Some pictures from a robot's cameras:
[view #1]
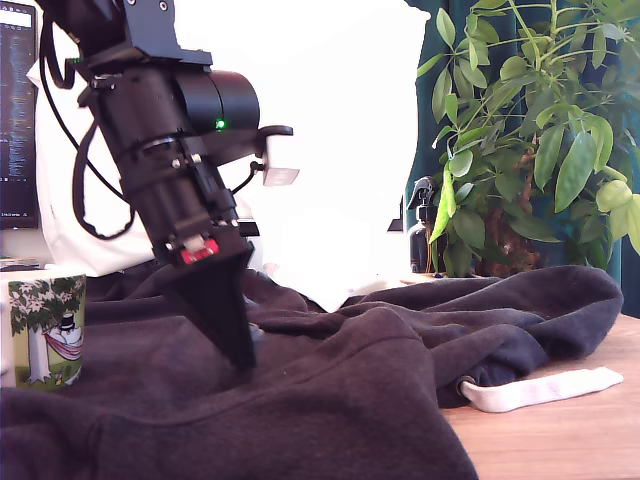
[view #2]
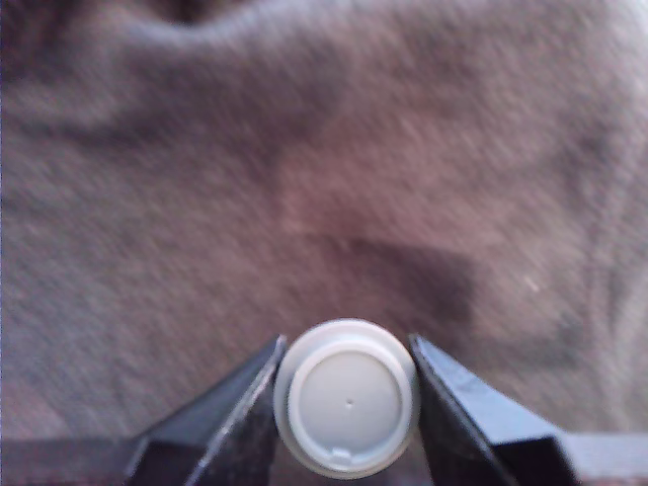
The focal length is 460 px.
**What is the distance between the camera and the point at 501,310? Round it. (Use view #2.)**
Roughly 14cm from the viewpoint.

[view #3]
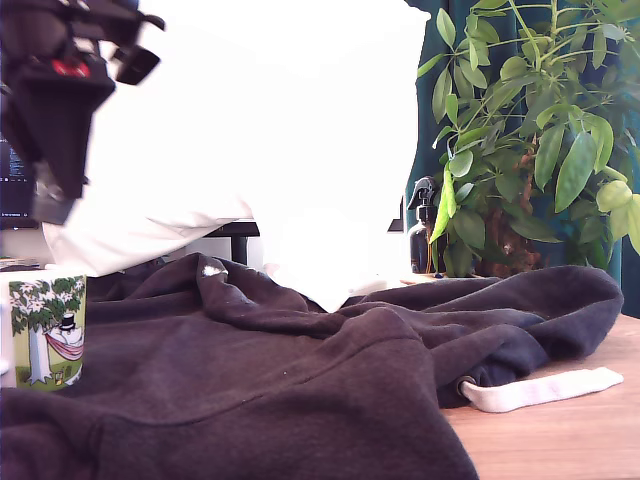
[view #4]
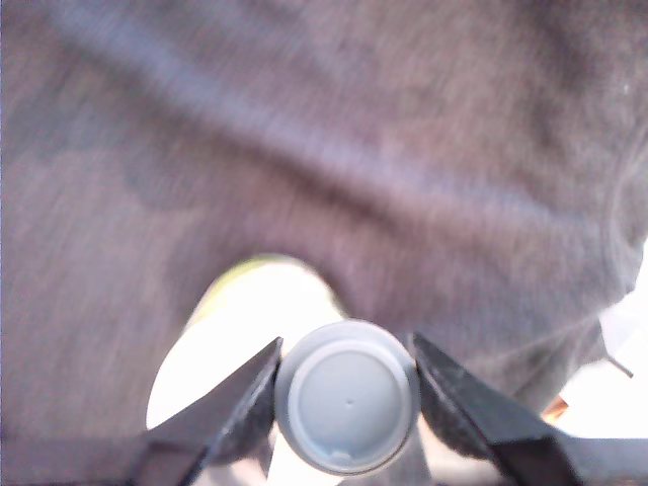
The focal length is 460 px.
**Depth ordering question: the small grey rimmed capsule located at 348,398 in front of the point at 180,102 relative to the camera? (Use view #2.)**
Yes

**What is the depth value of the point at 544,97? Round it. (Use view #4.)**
It's 23cm away.

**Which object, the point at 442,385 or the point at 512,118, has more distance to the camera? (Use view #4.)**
The point at 512,118 is deeper.

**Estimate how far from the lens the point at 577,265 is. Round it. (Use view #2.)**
Around 15cm.

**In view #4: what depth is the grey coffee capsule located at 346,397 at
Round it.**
That's 10cm.

